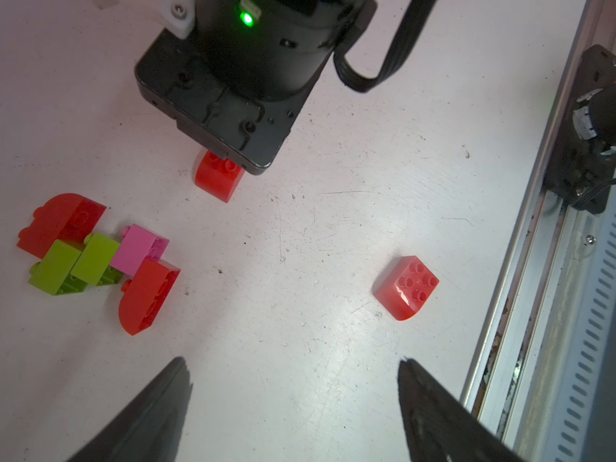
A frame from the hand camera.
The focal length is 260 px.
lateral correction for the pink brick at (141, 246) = left
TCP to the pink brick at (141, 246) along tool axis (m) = 0.099
